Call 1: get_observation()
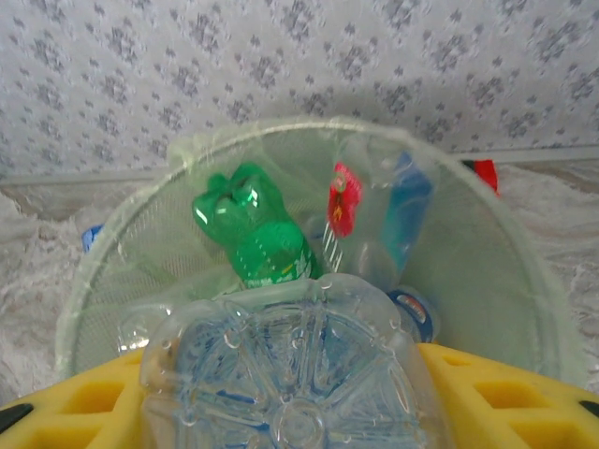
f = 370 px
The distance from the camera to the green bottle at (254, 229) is 25 centimetres.
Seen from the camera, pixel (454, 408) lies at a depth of 7 centimetres.
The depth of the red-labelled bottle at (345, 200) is 22 centimetres.
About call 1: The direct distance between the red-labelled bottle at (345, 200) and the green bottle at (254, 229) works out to 7 centimetres.
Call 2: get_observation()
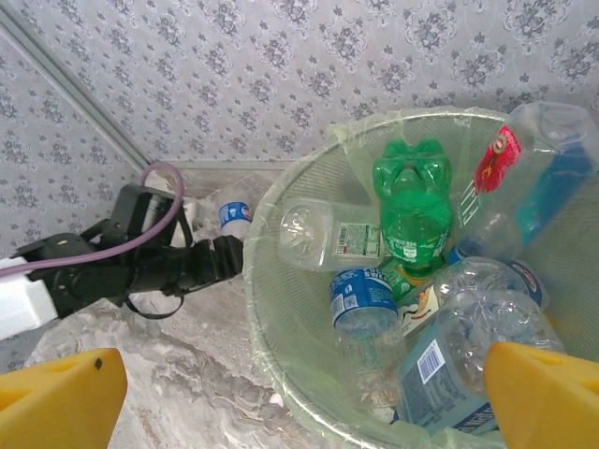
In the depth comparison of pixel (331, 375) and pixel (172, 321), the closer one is pixel (331, 375).
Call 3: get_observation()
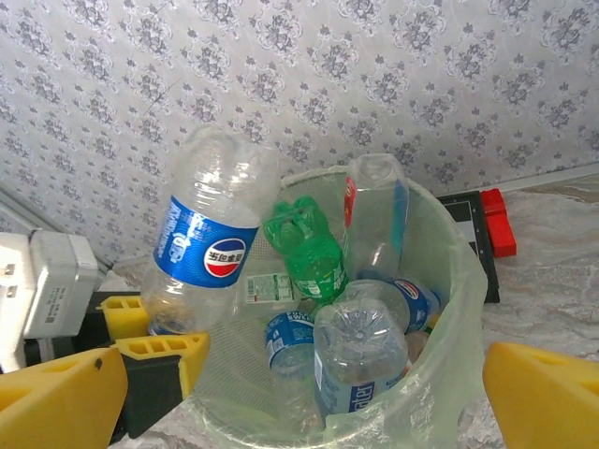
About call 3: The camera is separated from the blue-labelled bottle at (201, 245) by 21 centimetres.
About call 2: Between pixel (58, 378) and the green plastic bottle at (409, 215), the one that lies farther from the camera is the green plastic bottle at (409, 215).
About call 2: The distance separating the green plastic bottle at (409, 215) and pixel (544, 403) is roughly 23 centimetres.
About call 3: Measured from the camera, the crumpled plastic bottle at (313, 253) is 36 centimetres away.
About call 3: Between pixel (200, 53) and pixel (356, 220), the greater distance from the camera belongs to pixel (200, 53).
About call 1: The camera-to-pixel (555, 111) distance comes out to 50 centimetres.
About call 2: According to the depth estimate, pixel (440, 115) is 31 centimetres from the camera.
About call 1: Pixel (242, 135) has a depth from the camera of 26 centimetres.
